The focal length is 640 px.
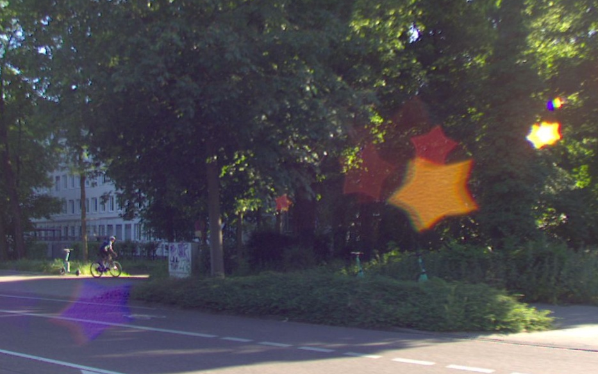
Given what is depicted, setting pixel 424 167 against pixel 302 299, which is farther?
pixel 424 167

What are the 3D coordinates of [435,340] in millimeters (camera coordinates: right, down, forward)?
(2137, 2407, 10707)

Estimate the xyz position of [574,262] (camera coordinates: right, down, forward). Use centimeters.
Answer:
(645, 179, 1664)

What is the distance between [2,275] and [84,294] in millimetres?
12269

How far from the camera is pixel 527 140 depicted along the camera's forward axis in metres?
18.7

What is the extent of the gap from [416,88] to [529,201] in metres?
8.24

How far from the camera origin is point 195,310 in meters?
14.4

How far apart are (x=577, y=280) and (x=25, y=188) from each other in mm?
35314

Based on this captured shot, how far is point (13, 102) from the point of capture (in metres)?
34.9

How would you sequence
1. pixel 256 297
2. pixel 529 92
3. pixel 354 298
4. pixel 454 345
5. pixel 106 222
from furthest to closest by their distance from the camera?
1. pixel 106 222
2. pixel 529 92
3. pixel 256 297
4. pixel 354 298
5. pixel 454 345

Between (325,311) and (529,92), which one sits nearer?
(325,311)

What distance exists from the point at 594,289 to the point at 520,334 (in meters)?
5.32

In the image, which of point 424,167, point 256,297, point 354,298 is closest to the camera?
point 354,298

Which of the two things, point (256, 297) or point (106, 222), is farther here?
point (106, 222)

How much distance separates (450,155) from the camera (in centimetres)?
2617

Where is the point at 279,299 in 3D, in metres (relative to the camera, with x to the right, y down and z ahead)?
(-0.42, 2.24, 13.17)

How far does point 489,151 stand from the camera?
1929 cm

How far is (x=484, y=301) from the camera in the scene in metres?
12.3

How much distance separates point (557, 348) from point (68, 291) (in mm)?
15273

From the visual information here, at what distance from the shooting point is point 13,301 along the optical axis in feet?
54.2

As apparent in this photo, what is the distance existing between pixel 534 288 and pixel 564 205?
4222 mm

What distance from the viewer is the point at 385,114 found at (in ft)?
71.2

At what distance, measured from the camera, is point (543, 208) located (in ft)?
64.7
